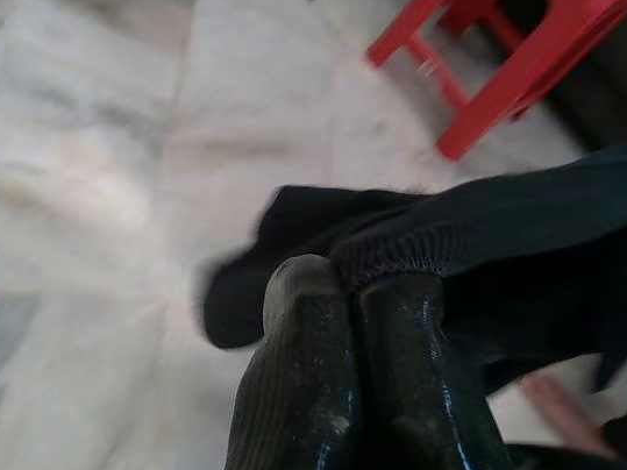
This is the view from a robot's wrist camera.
what is distance between the spot at pixel <93, 298> and the spot at pixel <197, 9>
A. 20.9 cm
B. 63.0 cm
C. 36.3 cm
B.
what is distance between the spot at pixel <23, 84> and the spot at pixel <102, 59>
A. 14.0 cm
B. 21.7 cm
A.
what is distance between the spot at pixel <122, 16> and the spot at pixel <20, 442>
A. 75.6 cm
B. 46.4 cm
A.
depth of the spot at pixel <23, 84>
A. 43.7 cm
B. 80.1 cm
C. 146.8 cm
B.
Give the depth of the spot at pixel <197, 9> relative to the camera.
A. 35.8 cm
B. 58.9 cm
C. 97.0 cm
D. 21.7 cm
C.
